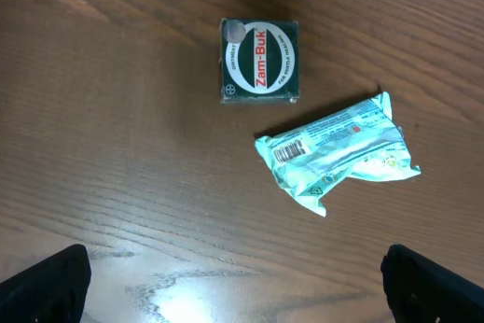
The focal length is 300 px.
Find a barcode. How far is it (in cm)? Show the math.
Location: (293, 149)
Opposite edges: (276, 157), (303, 146)
Span in the image = √((303 - 276)² + (157 - 146)²) = 29 px
Actual span ≈ 2.3 cm
Distance from the camera = focal length · actual span / span in the image = 300 · 2.3 / 29 = 23.8 cm
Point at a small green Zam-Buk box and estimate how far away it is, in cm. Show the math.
Location: (260, 42)
Opposite edges: (259, 21), (259, 103)
Span in the image = 103 - 21 = 82 px
Actual span ≈ 6.4 cm
Distance from the camera = focal length · actual span / span in the image = 300 · 6.4 / 82 = 23.4 cm
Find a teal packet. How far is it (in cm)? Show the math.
Location: (349, 145)
Opposite edges: (278, 182), (401, 131)
Span in the image = √((401 - 278)² + (182 - 131)²) = 133 px
Actual span ≈ 10.7 cm
Distance from the camera = focal length · actual span / span in the image = 300 · 10.7 / 133 = 24.1 cm
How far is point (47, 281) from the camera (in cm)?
7.7
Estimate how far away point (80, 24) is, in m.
0.24
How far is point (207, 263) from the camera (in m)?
0.26
